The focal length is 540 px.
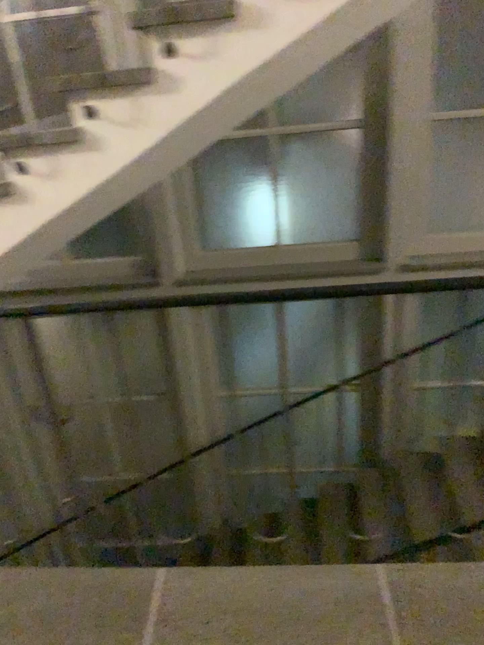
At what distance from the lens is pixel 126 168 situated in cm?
199

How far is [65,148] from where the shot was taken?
191cm

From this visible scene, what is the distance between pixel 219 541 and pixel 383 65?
12.7 feet

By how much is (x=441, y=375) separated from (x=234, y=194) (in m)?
2.21

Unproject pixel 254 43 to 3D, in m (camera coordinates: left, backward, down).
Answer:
(-0.05, -1.77, -0.90)

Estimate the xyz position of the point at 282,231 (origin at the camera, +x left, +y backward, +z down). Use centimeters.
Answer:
(-31, -405, -63)

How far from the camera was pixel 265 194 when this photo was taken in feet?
13.0

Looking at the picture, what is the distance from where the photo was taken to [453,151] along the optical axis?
11.9 ft

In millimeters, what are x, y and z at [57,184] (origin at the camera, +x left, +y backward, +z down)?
(668, -1967, -480)

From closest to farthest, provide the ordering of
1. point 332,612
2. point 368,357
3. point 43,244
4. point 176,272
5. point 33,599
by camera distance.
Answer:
point 332,612, point 33,599, point 43,244, point 176,272, point 368,357

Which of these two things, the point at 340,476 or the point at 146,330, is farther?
the point at 340,476

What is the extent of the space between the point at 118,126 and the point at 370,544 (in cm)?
327

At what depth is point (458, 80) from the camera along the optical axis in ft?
11.4

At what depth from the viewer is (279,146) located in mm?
3803

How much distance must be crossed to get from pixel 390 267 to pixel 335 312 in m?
0.59

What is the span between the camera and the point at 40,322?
432 cm

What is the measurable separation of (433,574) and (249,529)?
3287mm

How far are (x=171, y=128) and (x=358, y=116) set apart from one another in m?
2.15

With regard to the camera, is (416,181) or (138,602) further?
(416,181)

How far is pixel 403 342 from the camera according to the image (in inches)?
173

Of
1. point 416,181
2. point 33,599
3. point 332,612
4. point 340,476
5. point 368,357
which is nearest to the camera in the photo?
point 332,612

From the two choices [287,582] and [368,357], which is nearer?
[287,582]

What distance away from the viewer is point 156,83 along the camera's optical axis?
1828mm
